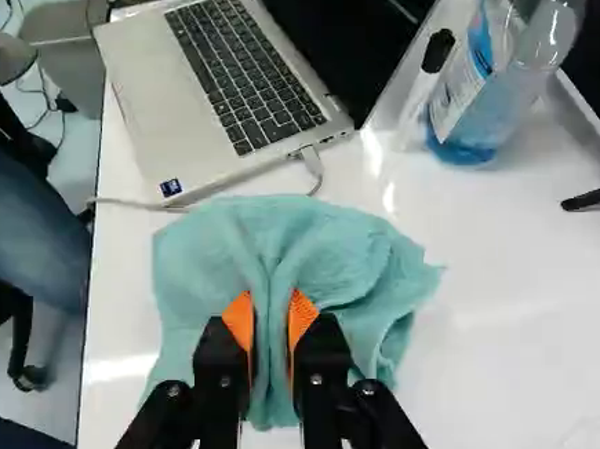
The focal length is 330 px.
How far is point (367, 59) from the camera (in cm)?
31.3
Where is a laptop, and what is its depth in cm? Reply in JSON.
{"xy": [269, 66], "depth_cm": 38.1}
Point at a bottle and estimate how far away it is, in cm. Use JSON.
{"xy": [517, 42], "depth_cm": 22.7}
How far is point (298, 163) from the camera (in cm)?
33.6
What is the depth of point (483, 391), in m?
0.24
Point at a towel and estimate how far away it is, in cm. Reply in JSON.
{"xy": [262, 245], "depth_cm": 20.0}
